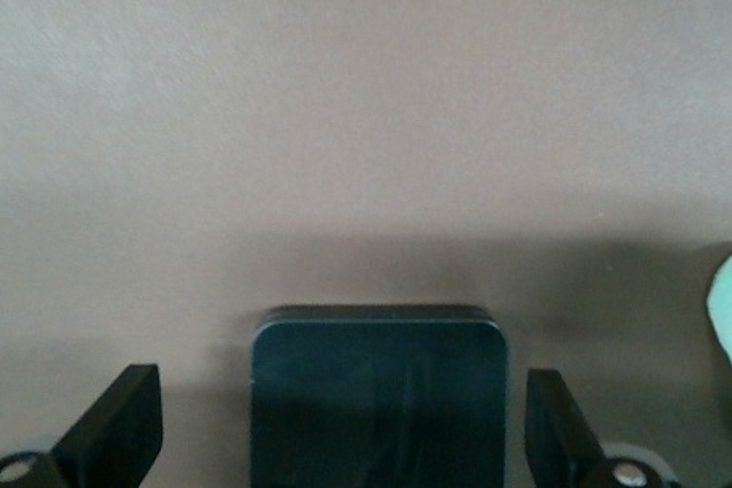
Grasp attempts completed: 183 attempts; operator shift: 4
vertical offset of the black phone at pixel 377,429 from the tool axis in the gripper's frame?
down: 1.8 centimetres
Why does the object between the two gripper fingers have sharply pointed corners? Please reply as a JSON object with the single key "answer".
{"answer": "The object does not have sharply pointed corners; its visible corners are rounded."}
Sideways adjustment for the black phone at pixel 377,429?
right: 0.7 centimetres
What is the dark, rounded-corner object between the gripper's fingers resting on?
A plain, brownish-grey surface.
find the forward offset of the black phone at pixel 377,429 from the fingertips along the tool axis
approx. 0.9 centimetres
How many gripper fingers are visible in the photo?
Two gripper fingers.
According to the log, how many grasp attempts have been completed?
183 attempts.
